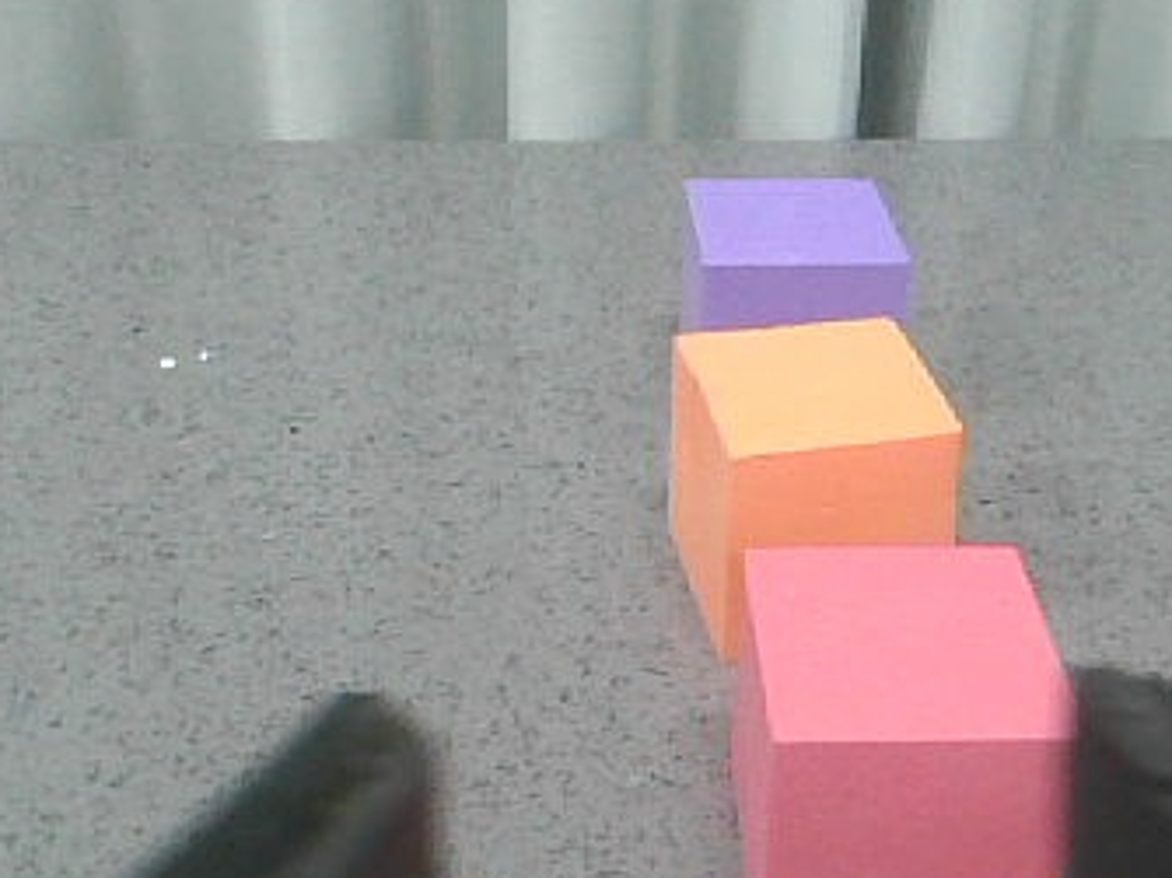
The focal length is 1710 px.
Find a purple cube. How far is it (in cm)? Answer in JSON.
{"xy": [781, 250], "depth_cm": 49.4}
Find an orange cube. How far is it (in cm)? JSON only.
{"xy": [820, 435], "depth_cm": 40.4}
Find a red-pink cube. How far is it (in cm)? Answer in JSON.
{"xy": [904, 690], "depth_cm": 32.7}
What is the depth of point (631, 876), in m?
0.36
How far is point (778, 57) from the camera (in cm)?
71.8
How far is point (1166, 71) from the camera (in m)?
0.76
